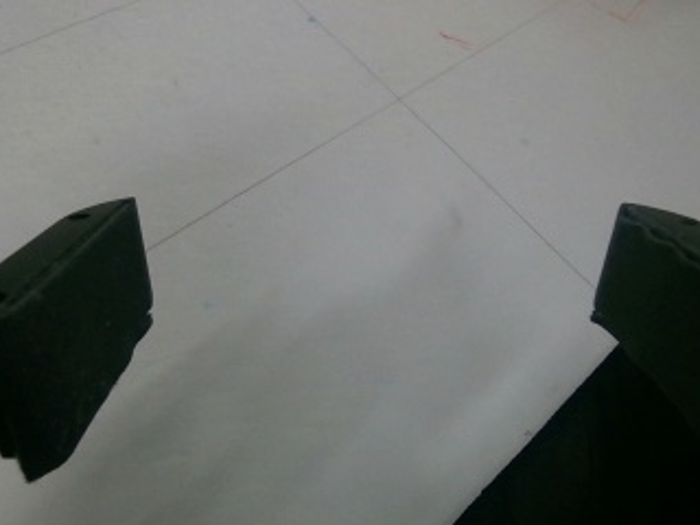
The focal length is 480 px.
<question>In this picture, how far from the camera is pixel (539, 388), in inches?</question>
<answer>5.3 inches</answer>
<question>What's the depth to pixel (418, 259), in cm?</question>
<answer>14.6 centimeters</answer>
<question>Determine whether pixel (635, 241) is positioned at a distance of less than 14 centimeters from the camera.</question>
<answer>yes</answer>
